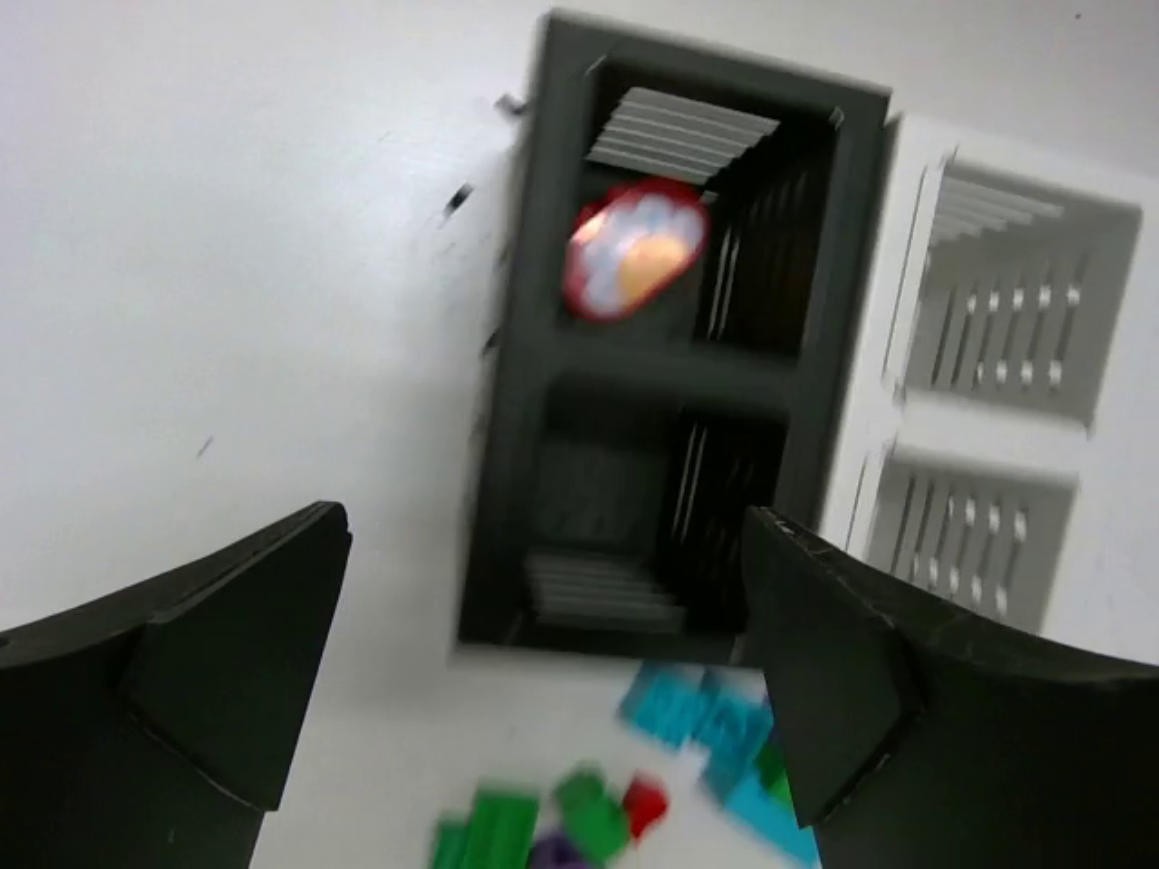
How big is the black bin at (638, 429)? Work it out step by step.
Physical size ≈ 17.9 cm
Edges: (614, 652), (716, 54)
Size in pixels = √((716 − 614)² + (652 − 54)²) = 607 px
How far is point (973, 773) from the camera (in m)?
0.063
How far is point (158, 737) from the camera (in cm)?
8.4
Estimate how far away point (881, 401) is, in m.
0.222
